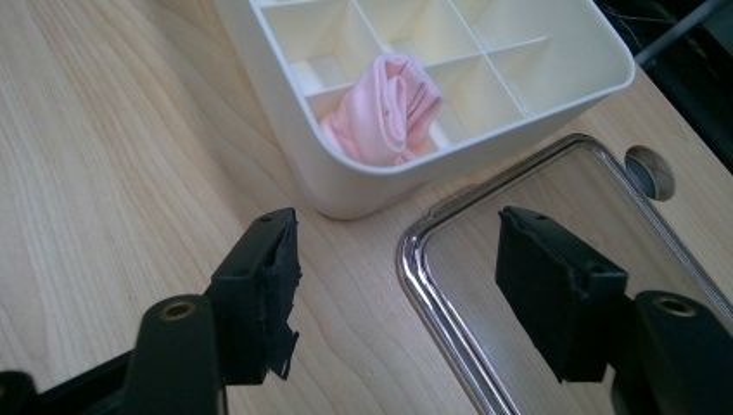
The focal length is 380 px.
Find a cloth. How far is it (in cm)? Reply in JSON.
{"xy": [386, 113], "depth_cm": 17.3}
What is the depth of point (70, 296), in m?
0.168
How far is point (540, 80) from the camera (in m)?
0.266
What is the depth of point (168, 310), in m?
0.066
